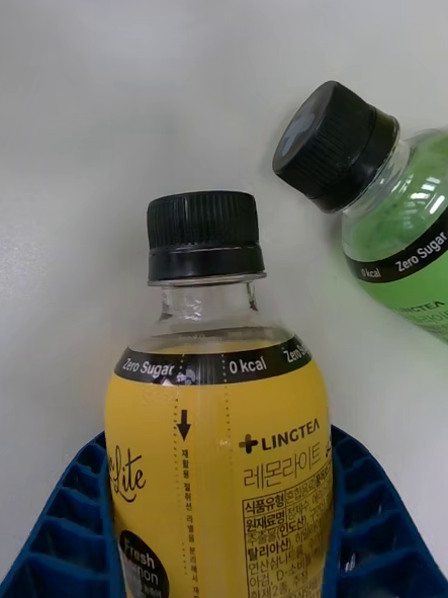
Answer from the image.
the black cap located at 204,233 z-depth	10.9 cm
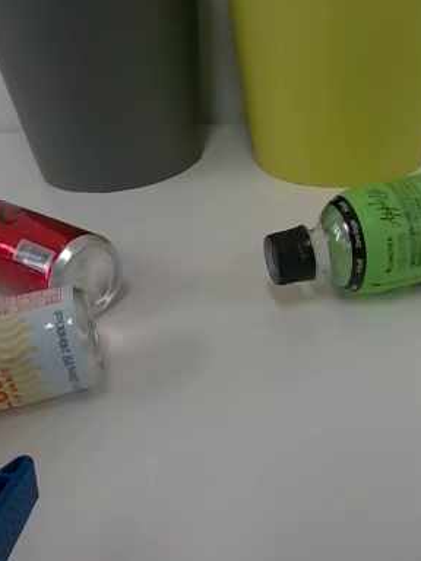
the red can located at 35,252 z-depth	33.9 cm
